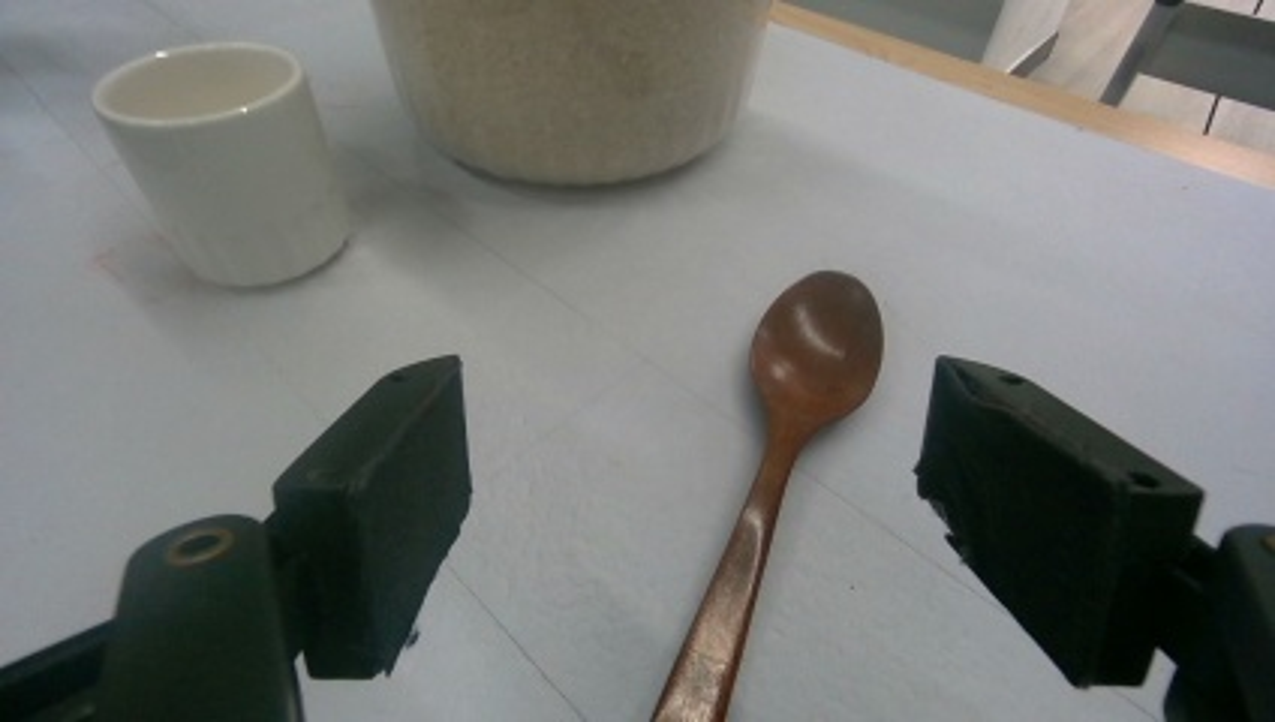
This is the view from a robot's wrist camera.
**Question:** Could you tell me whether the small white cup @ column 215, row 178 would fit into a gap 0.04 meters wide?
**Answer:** Nope

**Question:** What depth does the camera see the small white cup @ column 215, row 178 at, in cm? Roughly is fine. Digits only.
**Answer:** 21

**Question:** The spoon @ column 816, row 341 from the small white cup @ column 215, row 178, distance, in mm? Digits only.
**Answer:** 200

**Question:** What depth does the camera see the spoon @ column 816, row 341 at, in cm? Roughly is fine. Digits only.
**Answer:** 21

